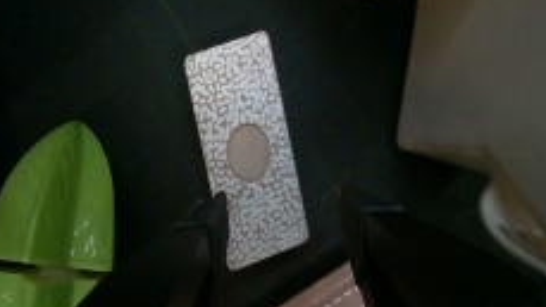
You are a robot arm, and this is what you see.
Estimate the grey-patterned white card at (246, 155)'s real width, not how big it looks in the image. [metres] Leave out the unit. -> 0.034
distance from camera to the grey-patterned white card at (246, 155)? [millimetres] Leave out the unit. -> 154
